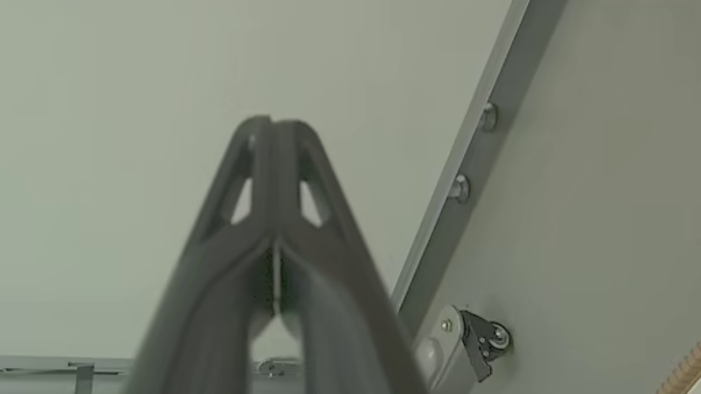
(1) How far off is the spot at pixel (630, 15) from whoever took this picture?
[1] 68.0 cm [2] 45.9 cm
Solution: [1] 68.0 cm
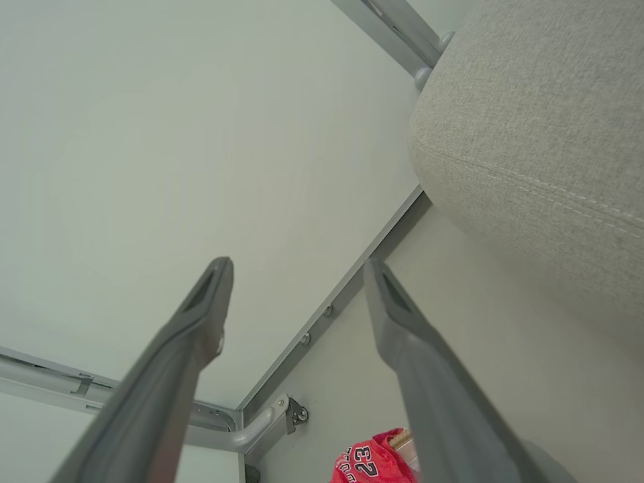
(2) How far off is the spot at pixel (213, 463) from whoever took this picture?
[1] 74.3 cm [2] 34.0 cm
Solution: [1] 74.3 cm
